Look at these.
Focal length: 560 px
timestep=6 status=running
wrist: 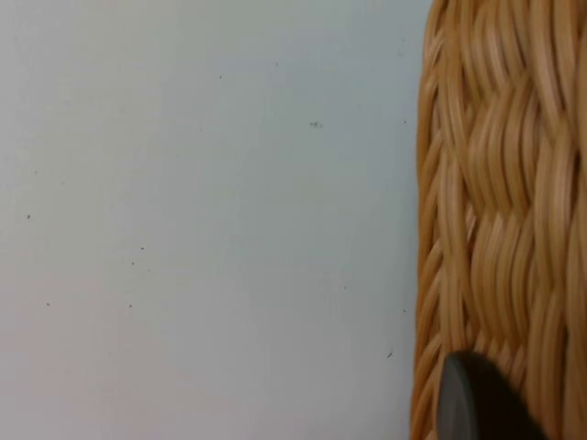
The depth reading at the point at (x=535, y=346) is 107 millimetres.
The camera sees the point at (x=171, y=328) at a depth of 192 millimetres.
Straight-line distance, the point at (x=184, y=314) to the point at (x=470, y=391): 118 millimetres.
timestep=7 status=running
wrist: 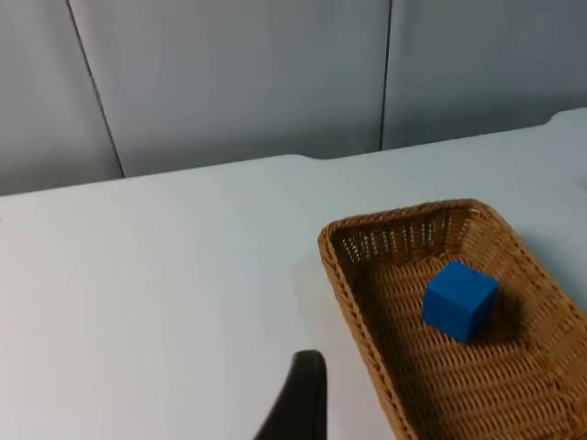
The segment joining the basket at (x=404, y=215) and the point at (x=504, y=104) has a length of 408 millimetres.
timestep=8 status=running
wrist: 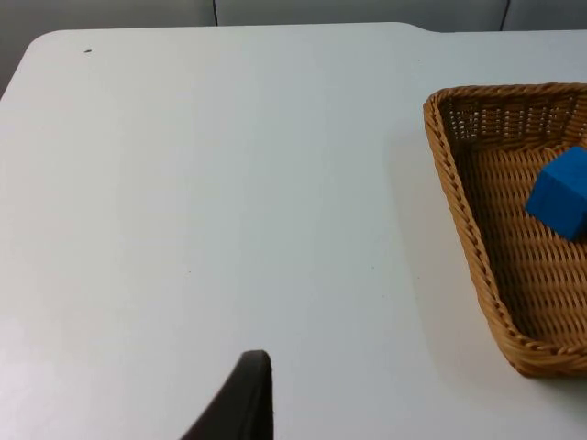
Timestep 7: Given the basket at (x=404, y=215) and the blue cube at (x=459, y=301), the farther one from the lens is the basket.
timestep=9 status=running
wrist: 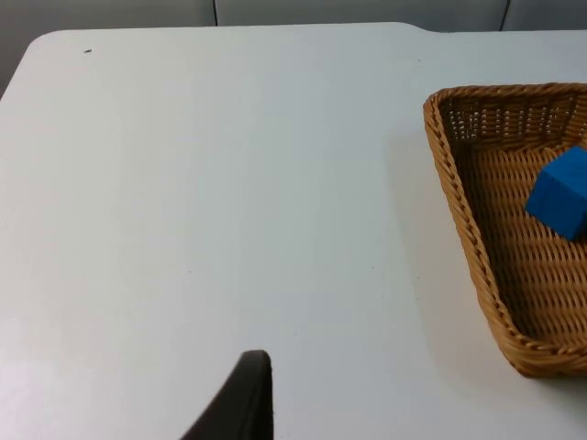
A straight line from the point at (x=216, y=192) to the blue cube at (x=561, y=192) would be 313 millimetres long.
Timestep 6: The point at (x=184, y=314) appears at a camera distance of 193 millimetres.
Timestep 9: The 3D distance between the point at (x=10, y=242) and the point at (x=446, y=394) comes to 402 millimetres.
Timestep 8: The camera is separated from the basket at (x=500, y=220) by 517 millimetres.
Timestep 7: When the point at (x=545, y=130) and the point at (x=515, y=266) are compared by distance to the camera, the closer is the point at (x=515, y=266).
